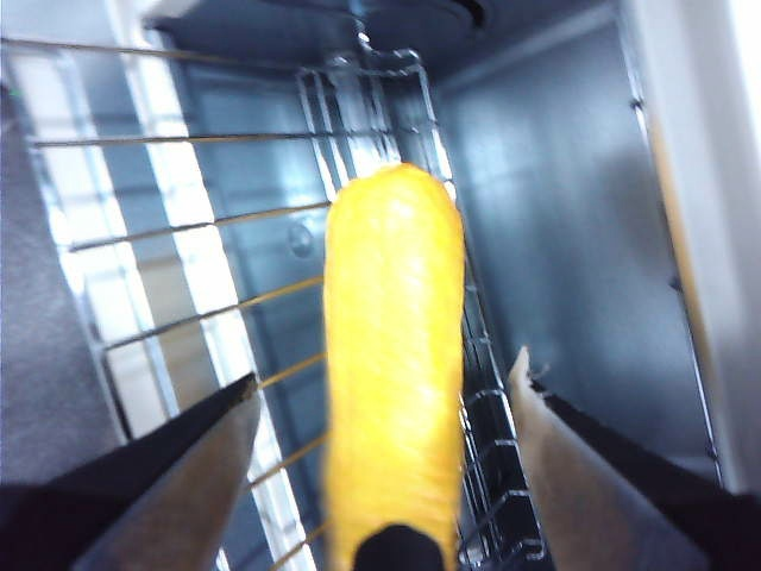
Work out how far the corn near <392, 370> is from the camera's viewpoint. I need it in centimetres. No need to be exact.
12
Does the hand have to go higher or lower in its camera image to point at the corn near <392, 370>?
up
